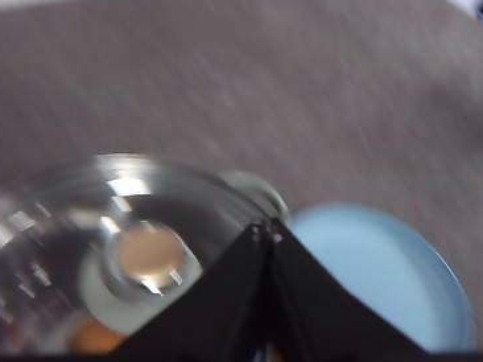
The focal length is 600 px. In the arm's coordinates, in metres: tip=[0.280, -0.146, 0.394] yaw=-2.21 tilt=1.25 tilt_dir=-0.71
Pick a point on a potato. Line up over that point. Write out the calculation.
Potato: at (98, 338)
Spot straight below the gripper: below the image
Error right in the image ≈ -0.054 m
Error up in the image ≈ 0.126 m
Image right, in the arm's axes = (cos(yaw), sin(yaw)) = (cos(-2.21), sin(-2.21)) = (-0.597, -0.803)
Image up, in the arm's axes = (-sin(yaw), cos(yaw)) = (0.803, -0.597)
Move = error right × image right + error up × image up = -0.054 × (-0.597, -0.803) + 0.126 × (0.803, -0.597) = (0.133, -0.032) m
Target = tip + move = (0.280, -0.146) + (0.133, -0.032) = (0.413, -0.178) m
Distance to move = √(0.133² + (-0.032)²) = 0.137 m
Already lined up (within 0.02 m)? 0.137 ≥ 0.02, so no
